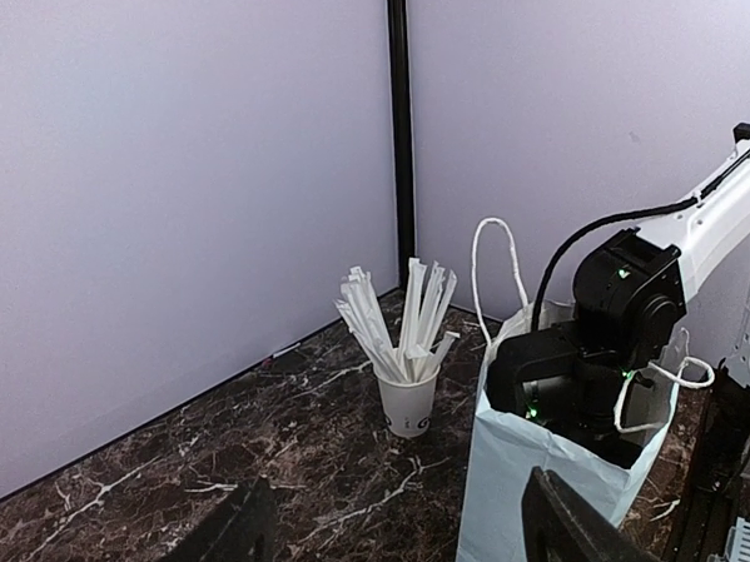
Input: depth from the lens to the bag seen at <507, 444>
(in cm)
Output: 25.1
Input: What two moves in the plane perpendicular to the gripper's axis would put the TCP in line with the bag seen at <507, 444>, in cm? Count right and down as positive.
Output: (7.1, 11.6)
